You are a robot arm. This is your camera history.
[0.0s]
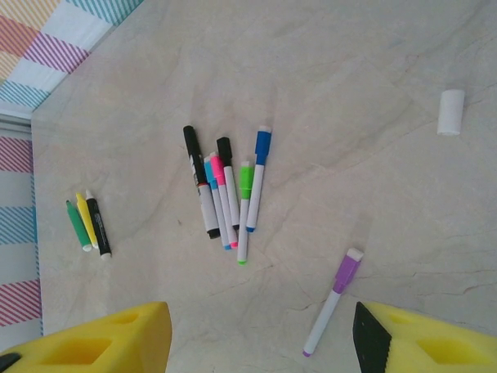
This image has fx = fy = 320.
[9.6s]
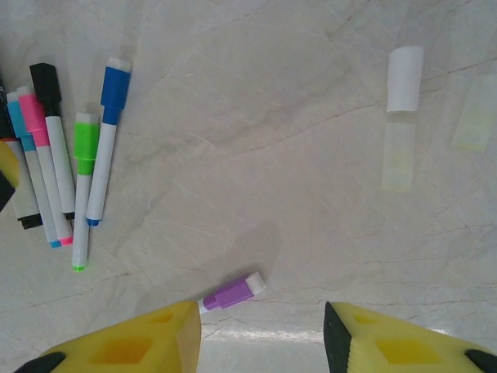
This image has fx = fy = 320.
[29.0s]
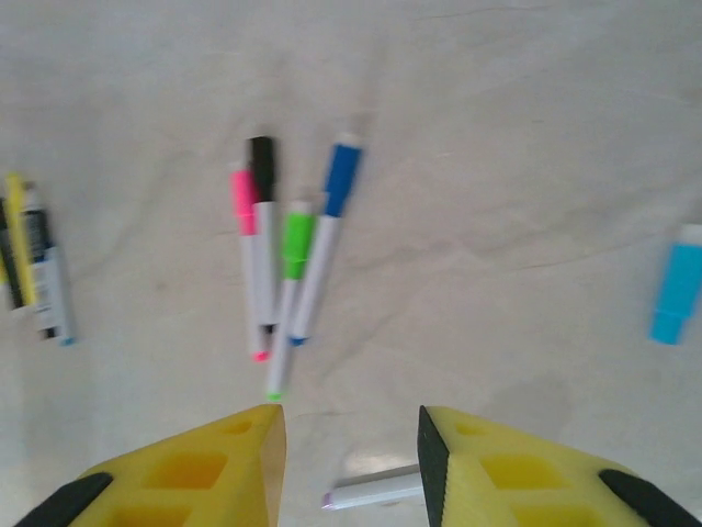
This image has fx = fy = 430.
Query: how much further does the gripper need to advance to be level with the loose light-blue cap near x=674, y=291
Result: 6.1 centimetres.
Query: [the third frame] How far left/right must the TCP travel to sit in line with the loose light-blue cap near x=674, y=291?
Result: 11.1 centimetres right.
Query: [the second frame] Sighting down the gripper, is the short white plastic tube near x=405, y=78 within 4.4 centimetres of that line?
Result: No.
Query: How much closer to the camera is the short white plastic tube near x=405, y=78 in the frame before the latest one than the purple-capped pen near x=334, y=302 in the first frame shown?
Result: 12.4 centimetres.
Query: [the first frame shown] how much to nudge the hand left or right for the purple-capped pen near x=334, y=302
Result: 6.8 centimetres right.
